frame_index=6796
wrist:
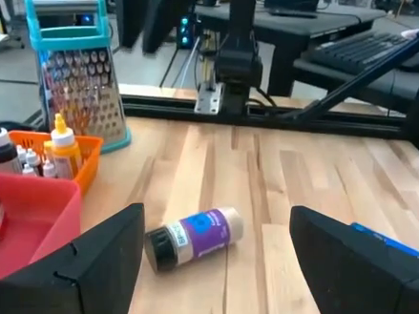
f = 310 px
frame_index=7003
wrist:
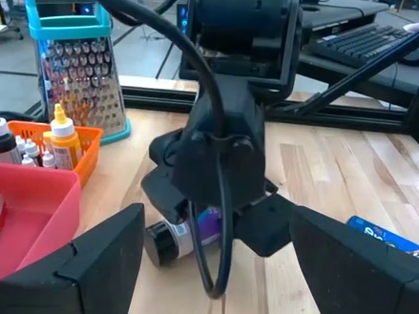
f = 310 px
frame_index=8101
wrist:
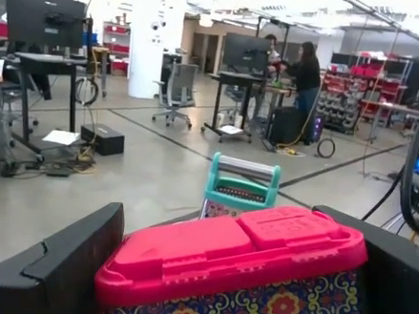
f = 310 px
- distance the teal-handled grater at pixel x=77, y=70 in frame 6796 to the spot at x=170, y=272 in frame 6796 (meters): 0.334
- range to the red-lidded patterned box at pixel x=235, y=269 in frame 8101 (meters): 0.067
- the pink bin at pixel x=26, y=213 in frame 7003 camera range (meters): 0.384
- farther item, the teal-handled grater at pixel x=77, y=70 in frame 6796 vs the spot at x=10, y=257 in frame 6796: teal-handled grater at pixel x=77, y=70 in frame 6796
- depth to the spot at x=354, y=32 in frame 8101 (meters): 5.867
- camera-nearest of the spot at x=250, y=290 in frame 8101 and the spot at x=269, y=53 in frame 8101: spot at x=250, y=290 in frame 8101
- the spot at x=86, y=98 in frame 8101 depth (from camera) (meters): 3.556
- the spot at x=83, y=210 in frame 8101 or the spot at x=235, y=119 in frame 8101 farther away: spot at x=235, y=119 in frame 8101
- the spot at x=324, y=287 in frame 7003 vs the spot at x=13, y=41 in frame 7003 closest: spot at x=324, y=287 in frame 7003
